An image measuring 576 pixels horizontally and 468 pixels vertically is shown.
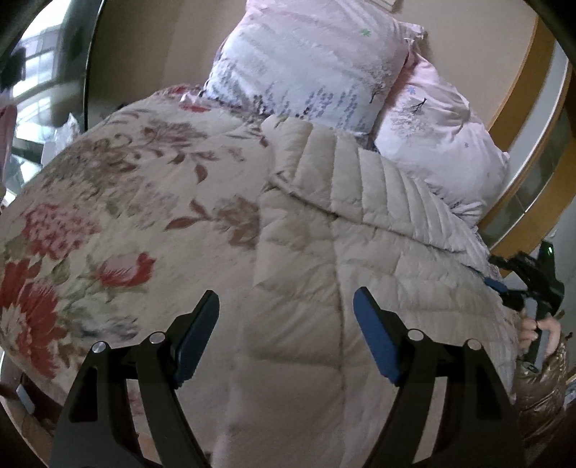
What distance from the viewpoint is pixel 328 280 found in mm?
179

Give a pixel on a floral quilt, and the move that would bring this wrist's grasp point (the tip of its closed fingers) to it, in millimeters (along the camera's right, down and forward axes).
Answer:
(108,216), offset (-149, -49, 10)

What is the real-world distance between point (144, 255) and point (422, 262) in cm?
31.2

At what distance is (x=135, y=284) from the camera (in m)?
0.122

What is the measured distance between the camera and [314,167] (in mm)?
244

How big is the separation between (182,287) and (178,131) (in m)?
0.247

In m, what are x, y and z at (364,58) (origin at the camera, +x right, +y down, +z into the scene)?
(0.162, -0.365, 0.331)

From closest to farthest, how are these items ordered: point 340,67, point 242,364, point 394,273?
point 242,364, point 394,273, point 340,67

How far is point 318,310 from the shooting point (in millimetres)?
152

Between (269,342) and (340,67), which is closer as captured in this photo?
(269,342)

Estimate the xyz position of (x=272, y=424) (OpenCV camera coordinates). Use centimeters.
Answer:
(-0.9, 11.1, 9.3)

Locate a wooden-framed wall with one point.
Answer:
[529,137]

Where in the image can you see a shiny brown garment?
(540, 389)

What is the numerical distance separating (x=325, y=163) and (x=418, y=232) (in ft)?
0.543

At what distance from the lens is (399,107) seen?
16.14 inches

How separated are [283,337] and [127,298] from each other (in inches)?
4.19

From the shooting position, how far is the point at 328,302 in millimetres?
160

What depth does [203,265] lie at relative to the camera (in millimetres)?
158

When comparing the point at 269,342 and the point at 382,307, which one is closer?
the point at 269,342

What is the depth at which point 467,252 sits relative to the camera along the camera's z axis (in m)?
0.333
